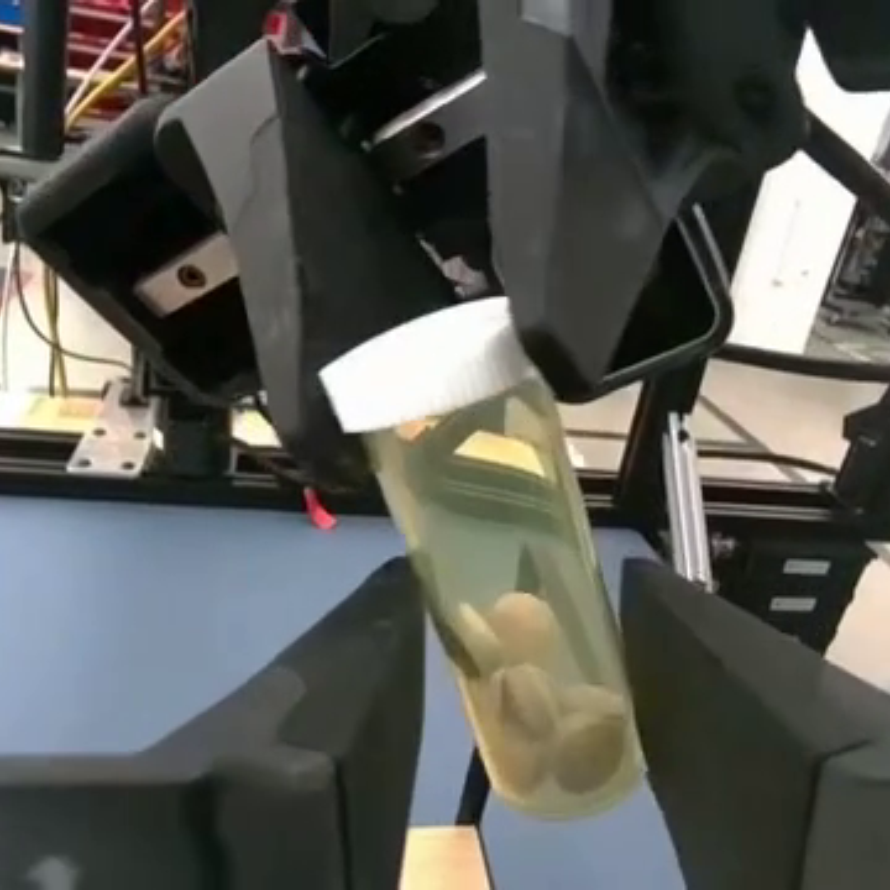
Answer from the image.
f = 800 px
- What's the minimum gripper opening that fits around the pale amber bottle near (x=505, y=582)? In mm, please. No need to be exact.
- About 20 millimetres.
